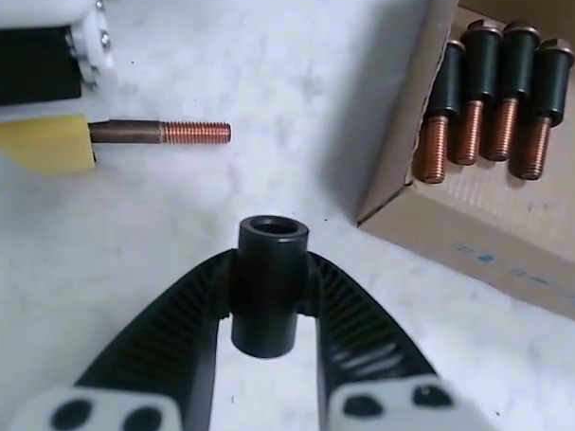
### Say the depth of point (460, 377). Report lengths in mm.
173

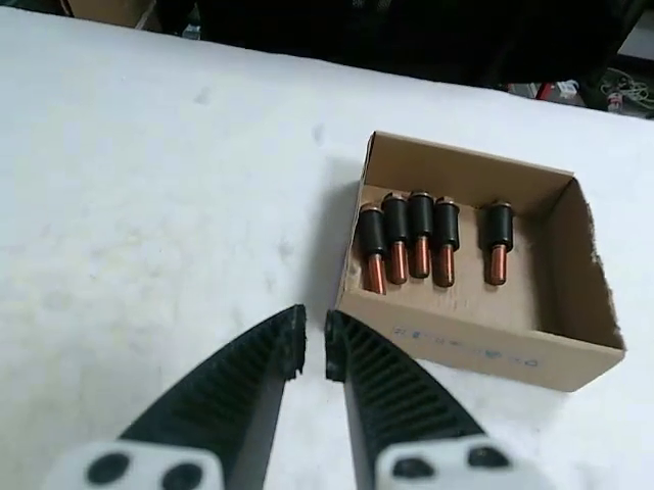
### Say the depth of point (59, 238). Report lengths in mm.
300

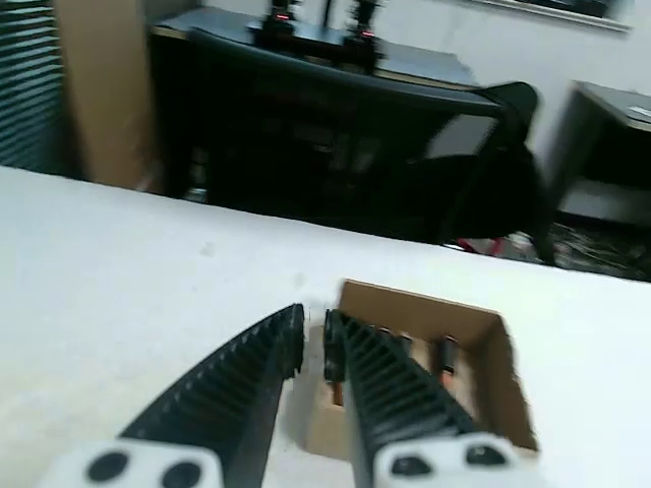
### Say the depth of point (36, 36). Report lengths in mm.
942

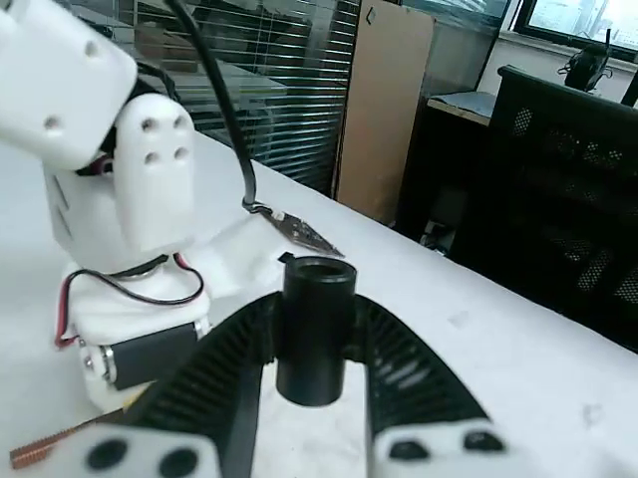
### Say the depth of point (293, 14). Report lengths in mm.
1023

